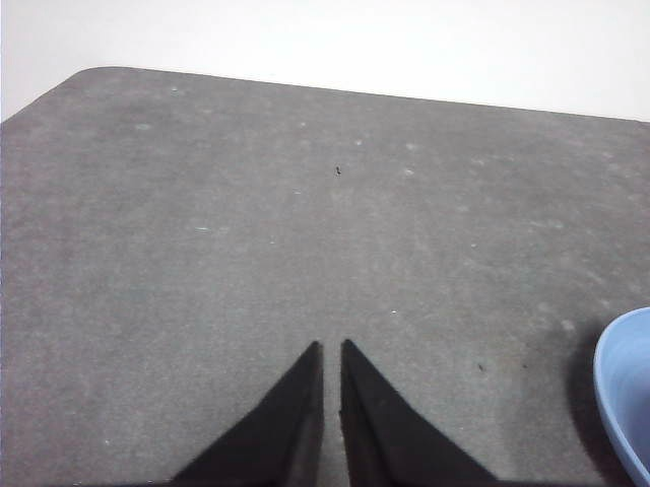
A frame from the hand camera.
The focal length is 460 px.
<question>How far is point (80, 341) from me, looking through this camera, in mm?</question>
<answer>256 millimeters</answer>
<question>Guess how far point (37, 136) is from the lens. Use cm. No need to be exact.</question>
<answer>45 centimeters</answer>
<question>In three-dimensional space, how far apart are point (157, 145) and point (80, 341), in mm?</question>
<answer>264 millimeters</answer>
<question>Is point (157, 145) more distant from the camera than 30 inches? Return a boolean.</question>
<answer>false</answer>
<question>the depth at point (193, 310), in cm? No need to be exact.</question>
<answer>28 centimeters</answer>
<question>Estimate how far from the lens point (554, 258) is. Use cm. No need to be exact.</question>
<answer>38 centimeters</answer>
